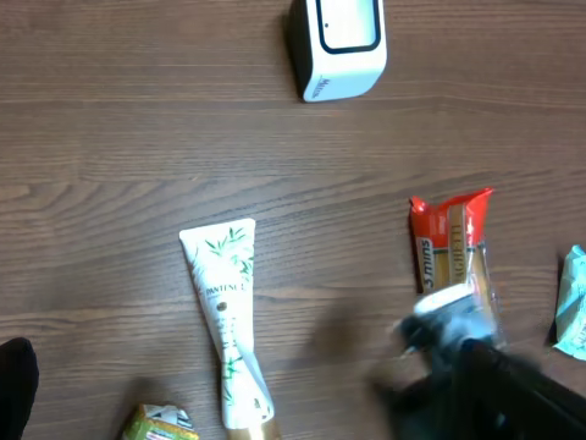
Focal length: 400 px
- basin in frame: False.
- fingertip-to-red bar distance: 14.9 inches.
